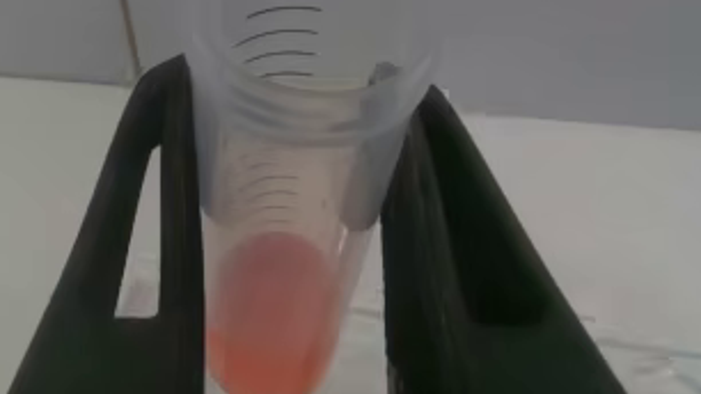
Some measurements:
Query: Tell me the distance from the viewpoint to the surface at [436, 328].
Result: roughly 84 mm
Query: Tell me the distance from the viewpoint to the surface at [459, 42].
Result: roughly 387 mm
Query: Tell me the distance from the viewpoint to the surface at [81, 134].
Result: roughly 404 mm
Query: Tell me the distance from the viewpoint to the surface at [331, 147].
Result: roughly 102 mm
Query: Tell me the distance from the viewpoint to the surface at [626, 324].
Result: roughly 347 mm
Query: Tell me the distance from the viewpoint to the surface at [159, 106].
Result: roughly 111 mm
